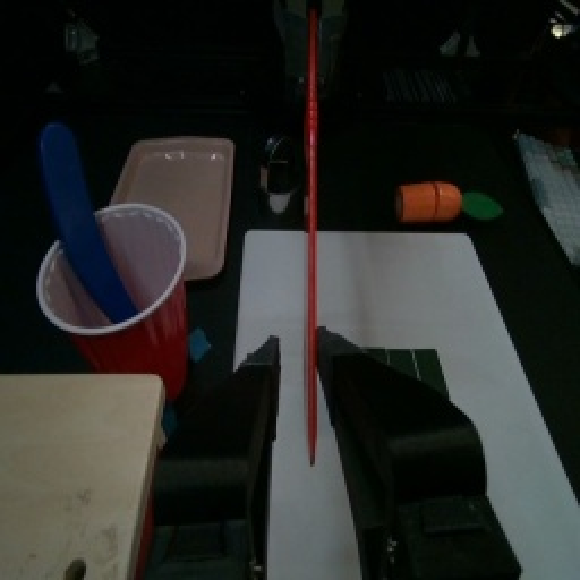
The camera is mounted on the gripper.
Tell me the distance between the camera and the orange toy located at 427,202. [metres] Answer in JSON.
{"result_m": 0.416}

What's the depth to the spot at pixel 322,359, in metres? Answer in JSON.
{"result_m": 0.131}

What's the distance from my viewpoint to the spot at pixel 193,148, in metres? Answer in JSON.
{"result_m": 0.507}

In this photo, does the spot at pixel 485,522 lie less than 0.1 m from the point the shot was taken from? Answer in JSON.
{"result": true}

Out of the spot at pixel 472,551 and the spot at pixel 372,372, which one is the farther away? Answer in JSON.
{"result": "spot at pixel 372,372"}

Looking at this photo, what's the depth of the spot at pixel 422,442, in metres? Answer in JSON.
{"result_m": 0.072}

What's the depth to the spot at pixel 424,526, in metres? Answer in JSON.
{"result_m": 0.068}

